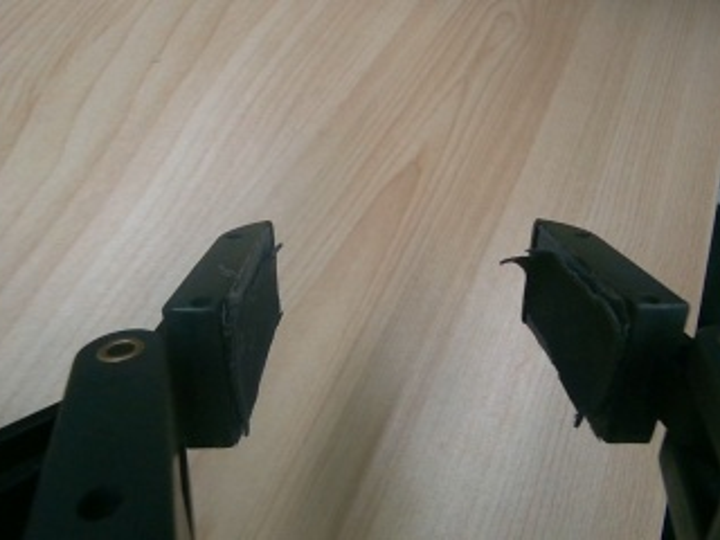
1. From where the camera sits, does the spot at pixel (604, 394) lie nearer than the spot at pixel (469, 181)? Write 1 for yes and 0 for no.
1
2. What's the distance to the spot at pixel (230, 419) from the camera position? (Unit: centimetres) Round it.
approximately 8 cm
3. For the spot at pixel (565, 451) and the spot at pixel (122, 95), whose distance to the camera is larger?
the spot at pixel (122, 95)
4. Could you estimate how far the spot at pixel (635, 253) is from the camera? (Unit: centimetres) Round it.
approximately 19 cm
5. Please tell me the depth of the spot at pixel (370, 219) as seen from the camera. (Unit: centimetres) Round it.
approximately 18 cm
